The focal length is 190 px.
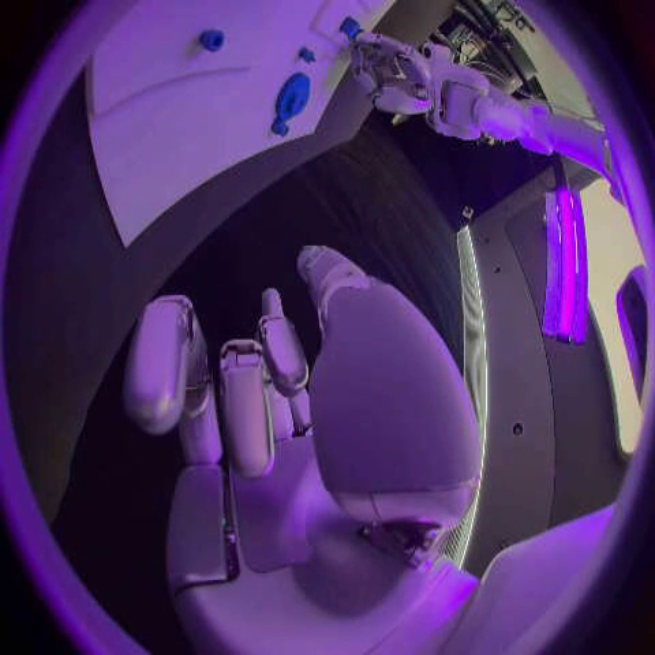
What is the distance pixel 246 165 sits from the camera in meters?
0.225

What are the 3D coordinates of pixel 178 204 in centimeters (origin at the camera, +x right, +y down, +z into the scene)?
(-16.4, -11.2, 15.1)

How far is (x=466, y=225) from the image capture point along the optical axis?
85.22 inches

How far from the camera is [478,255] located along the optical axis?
1.837 metres

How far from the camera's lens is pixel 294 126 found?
9.51 inches

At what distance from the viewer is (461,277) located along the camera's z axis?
2.003 meters

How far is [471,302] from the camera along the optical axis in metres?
1.752

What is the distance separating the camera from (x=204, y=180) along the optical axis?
6.44 inches

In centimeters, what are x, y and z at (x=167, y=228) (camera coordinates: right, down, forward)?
(-18.1, -9.2, 15.5)

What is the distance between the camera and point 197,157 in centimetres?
13.0

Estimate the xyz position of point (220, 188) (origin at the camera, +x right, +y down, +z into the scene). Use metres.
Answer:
(-0.145, -0.157, 0.207)

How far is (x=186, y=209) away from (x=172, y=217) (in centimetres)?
2.2

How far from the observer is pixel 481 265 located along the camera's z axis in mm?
1764
